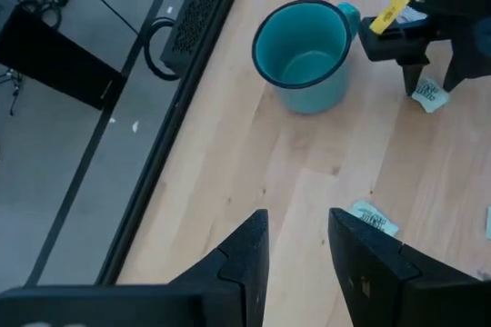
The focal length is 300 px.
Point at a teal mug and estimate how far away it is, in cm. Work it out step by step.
Pixel: (307, 32)
Edges: (253, 44), (345, 62)
Apparent size = √((345 - 253)² + (62 - 44)²) = 94 px
Real size ≈ 10.9 cm
Distance from the camera = focal length · real size / apparent size = 300 · 10.9 / 94 = 34.8 cm
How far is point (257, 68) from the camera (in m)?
0.335
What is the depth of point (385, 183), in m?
0.359
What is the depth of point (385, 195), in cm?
35.6
